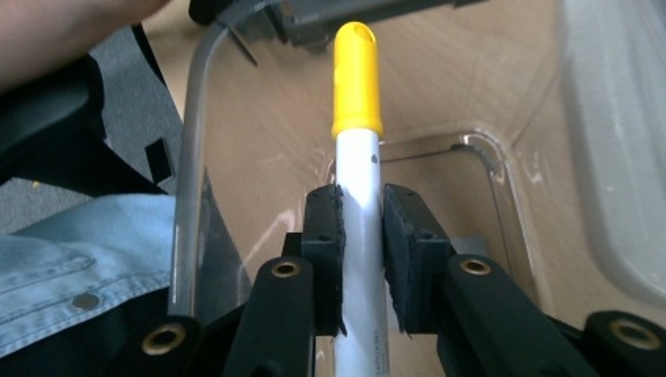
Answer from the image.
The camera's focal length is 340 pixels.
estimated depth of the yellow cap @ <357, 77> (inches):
4.0
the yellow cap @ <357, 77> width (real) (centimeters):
1.5
